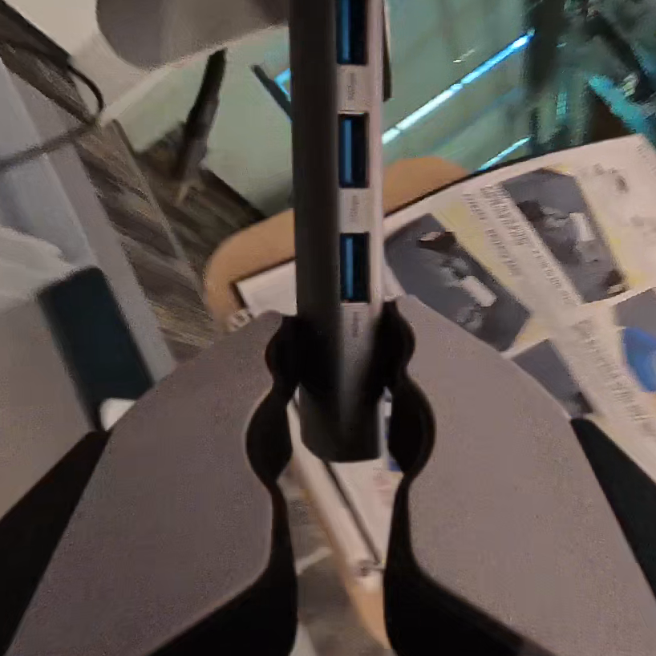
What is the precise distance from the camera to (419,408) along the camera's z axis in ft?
0.323

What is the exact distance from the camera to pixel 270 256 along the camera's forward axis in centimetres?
50.3

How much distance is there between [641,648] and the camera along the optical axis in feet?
0.206

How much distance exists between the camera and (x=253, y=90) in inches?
171.30

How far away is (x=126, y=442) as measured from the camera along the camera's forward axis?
0.303ft

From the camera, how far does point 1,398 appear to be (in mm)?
421

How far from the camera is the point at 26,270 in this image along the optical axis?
38.4 centimetres
